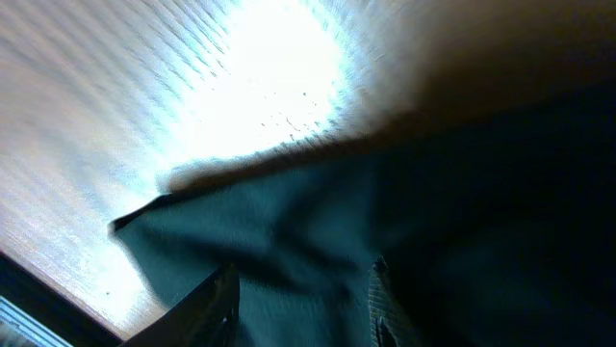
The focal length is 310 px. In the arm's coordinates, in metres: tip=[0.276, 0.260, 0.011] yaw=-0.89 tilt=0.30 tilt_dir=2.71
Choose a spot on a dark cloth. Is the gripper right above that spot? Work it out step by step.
Dark cloth: pixel (479, 203)
Spot straight below the gripper: (319, 242)
Gap right in the picture ≈ 0.045 m
Gap up in the picture ≈ 0.028 m
Picture right, in the arm's axes = (cos(yaw), sin(yaw)) = (cos(-0.89), sin(-0.89)) = (0.629, -0.777)
Picture up, in the arm's axes = (-sin(yaw), cos(yaw)) = (0.777, 0.629)
Move = gap right × picture right + gap up × picture up = 0.045 × (0.629, -0.777) + 0.028 × (0.777, 0.629) = (0.050, -0.017) m
New position = tip + move = (0.276, 0.260) + (0.050, -0.017) = (0.326, 0.243) m
Length of the move = √(0.050² + (-0.017)²) = 0.053 m
Lined up (within 0.02 m)? 0.053 ≥ 0.02, so no
